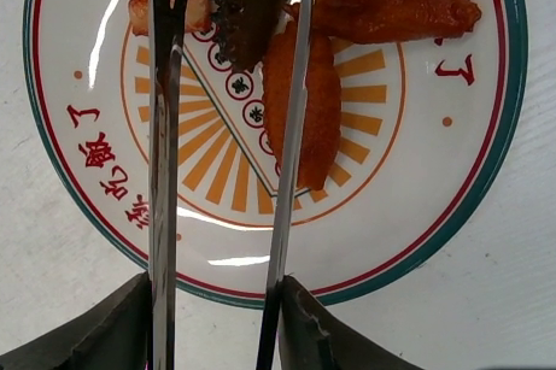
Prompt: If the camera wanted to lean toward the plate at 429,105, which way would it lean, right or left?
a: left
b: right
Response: b

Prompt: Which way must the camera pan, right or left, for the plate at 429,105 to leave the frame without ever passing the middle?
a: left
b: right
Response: a

